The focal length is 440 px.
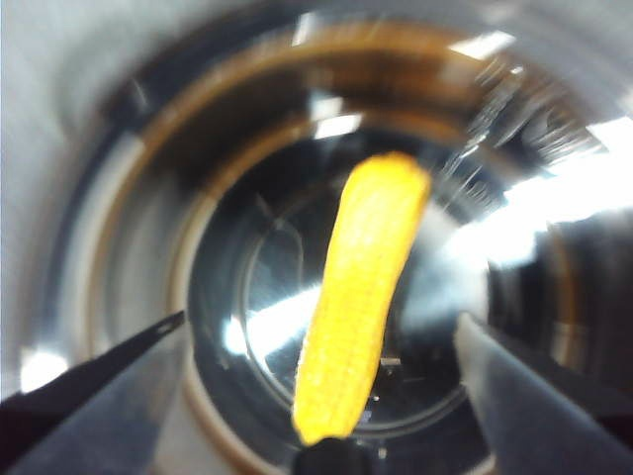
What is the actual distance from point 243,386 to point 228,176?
11.9cm

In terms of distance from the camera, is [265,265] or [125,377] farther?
[265,265]

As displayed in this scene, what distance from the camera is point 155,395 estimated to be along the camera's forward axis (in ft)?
0.355

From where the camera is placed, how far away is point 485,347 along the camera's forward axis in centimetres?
11.4

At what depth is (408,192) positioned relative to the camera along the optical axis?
0.597ft

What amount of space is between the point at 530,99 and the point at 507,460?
0.138 m

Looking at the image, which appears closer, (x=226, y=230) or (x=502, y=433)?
(x=502, y=433)

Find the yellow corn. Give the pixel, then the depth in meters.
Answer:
(365, 298), 0.177 meters

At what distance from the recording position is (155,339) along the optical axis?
10.8cm

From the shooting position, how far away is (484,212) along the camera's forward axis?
0.245m

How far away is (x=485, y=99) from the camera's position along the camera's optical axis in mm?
197

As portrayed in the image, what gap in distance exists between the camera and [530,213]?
0.233m

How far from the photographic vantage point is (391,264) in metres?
0.180

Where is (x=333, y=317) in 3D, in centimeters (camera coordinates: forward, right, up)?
(17.6, 0.4, -3.2)

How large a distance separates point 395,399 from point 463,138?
0.144m

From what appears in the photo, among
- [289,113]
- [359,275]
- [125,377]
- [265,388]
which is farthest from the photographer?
[265,388]

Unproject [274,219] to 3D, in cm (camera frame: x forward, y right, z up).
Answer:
(26.5, -3.0, 1.0)

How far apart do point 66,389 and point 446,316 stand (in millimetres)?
203
